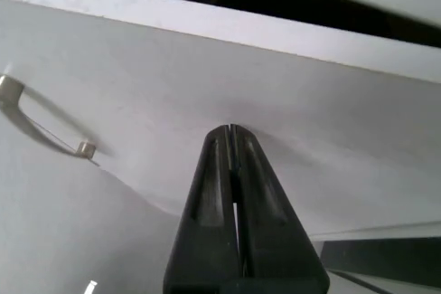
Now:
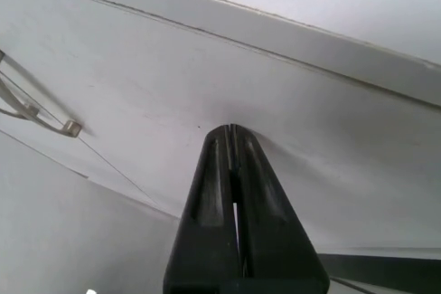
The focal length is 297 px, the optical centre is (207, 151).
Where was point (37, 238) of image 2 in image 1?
[46, 224]
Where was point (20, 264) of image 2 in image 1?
[28, 249]
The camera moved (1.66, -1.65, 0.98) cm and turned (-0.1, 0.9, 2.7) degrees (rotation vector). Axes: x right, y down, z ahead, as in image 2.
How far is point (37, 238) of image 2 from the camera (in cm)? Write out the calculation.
In image 1: (46, 224)
Lens distortion: small
Corrected for the turn = (46, 224) rotated by (0.1, -0.9, -2.7) degrees = (44, 232)
Disparity in x = 44 - 37 = 7 px, too small to triangulate
Depth by eye ≈ 90.9 cm
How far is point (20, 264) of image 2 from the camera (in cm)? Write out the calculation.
In image 1: (28, 249)
Lens distortion: small
Corrected for the turn = (28, 249) rotated by (0.1, -0.9, -2.7) degrees = (27, 258)
Disparity in x = 27 - 20 = 7 px, too small to triangulate
Depth by eye ≈ 89.5 cm
